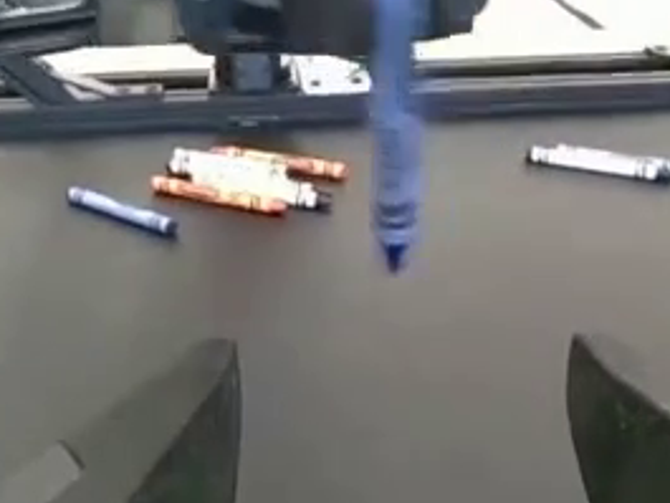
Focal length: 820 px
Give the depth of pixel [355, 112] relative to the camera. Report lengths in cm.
Pixel [355, 112] sits about 60 cm away.
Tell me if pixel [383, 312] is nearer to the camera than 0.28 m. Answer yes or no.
No.
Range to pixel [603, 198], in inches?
Roughly 20 in.
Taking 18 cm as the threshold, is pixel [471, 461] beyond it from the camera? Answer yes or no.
Yes.
